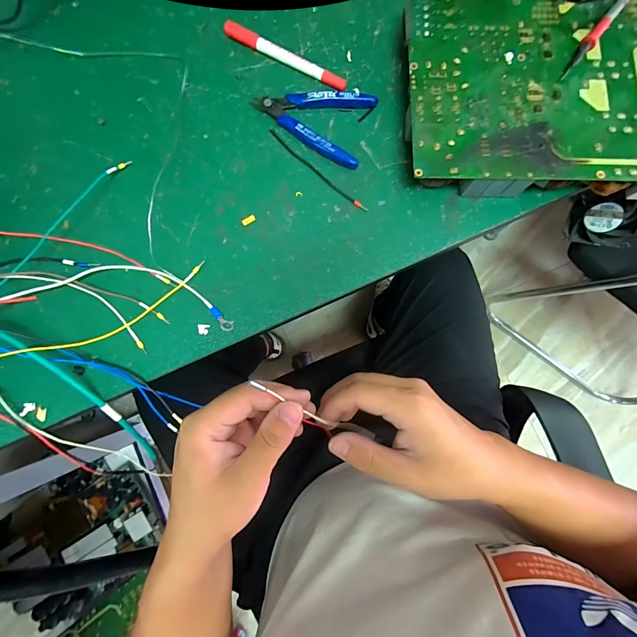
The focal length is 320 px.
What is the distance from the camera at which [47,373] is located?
0.906 ft

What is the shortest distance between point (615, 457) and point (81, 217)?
1.553 m

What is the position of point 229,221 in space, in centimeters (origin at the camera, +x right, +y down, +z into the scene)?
(-8.7, -9.4, 31.1)

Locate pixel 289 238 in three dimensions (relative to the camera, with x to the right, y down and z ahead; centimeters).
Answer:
(-2.8, -7.8, 31.0)

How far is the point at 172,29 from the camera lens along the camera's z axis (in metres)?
0.339

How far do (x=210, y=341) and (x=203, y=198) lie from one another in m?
0.142

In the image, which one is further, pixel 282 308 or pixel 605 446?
pixel 605 446

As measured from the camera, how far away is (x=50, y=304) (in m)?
0.297

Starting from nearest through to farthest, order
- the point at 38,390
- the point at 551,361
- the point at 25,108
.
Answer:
the point at 38,390
the point at 25,108
the point at 551,361

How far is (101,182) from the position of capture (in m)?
0.310

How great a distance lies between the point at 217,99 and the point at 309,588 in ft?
1.528

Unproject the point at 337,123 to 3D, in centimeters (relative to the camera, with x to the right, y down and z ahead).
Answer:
(1.9, -20.0, 32.8)

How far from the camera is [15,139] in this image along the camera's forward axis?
12.57 inches

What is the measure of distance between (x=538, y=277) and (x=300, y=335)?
90.5cm

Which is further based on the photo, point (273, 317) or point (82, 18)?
point (82, 18)

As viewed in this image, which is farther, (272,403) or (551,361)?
(551,361)

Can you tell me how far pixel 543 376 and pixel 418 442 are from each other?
1121 millimetres

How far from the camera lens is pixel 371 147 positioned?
12.82 inches

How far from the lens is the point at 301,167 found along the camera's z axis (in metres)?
0.322

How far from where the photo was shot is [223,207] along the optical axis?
31.2 cm

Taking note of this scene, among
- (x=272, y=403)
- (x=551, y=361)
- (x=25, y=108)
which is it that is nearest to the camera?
(x=272, y=403)

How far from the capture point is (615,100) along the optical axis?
297 mm

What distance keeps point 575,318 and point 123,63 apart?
1394 mm
